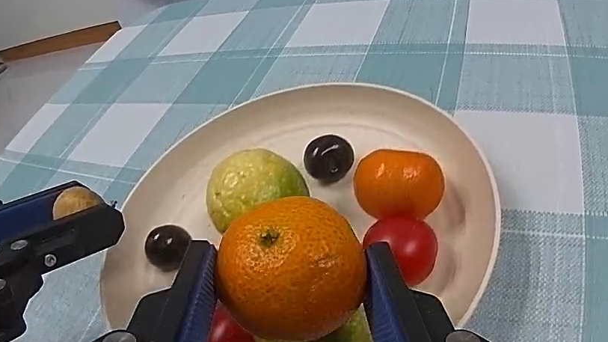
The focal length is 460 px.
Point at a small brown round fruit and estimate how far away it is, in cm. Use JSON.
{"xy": [71, 202], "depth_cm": 19.0}
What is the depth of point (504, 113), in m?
0.255
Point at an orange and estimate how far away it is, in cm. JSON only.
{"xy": [290, 266], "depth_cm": 10.8}
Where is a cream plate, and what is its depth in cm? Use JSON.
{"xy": [462, 152], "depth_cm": 21.7}
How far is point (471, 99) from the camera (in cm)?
27.4
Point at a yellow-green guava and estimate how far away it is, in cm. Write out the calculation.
Location: (253, 185)
Edges: (205, 204), (293, 164)
Apparent size = √((293 − 205)² + (204 − 164)²) = 97 px
Actual size ≈ 4.5 cm
Depth = focal length × actual size / apparent size = 460 × 4.5 / 97 = 21.3 cm
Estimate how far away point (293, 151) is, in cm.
27.6
